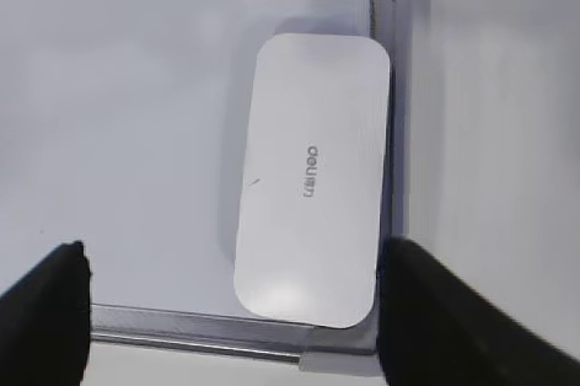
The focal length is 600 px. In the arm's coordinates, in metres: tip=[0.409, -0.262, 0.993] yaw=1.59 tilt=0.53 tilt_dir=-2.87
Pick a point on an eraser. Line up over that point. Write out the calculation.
Eraser: at (313, 193)
Where the gripper would land: (275, 237)
Offset right in the picture: about 0.017 m
Offset up in the picture: about 0.020 m
Picture right, in the arm's axes = (cos(yaw), sin(yaw)) = (cos(1.59), sin(1.59)) = (-0.019, 1.000)
Picture up, in the arm's axes = (-sin(yaw), cos(yaw)) = (-1.000, -0.019)
Move = offset right * picture right + offset up * picture up = 0.017 * (-0.019, 1.000) + 0.020 * (-1.000, -0.019) = (-0.020, 0.017) m
Goal = tip + move = (0.409, -0.262) + (-0.020, 0.017) = (0.389, -0.245) m
Length of the move = sqrt((-0.020)^2 + 0.017^2) = 0.026 m
Already lined up (within 0.02 m)? 0.026 >= 0.02, so no
